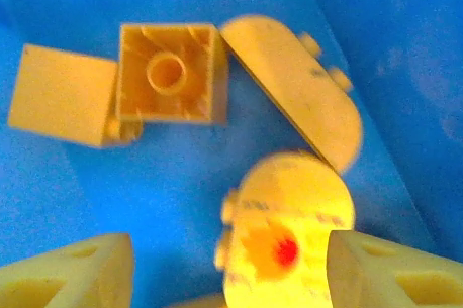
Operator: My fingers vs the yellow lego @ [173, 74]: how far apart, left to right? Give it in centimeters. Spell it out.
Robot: Left two centimetres
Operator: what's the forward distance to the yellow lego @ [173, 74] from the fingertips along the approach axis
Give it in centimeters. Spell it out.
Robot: Six centimetres
